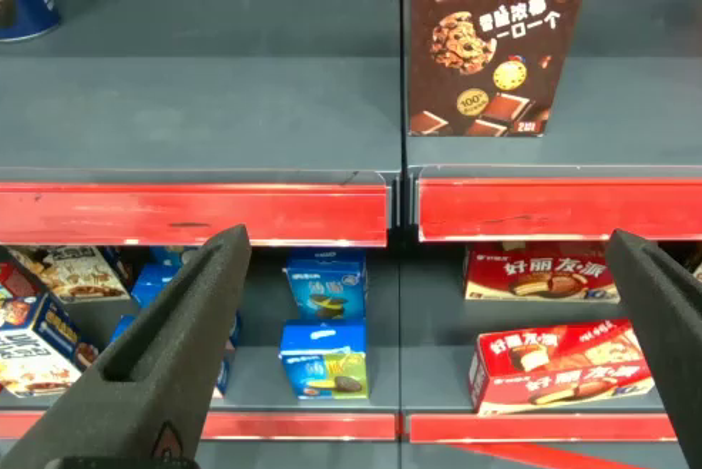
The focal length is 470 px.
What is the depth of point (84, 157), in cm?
28.6
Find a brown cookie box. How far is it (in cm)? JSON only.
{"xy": [493, 64], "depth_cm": 26.7}
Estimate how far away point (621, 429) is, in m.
0.55
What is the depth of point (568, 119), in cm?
30.9
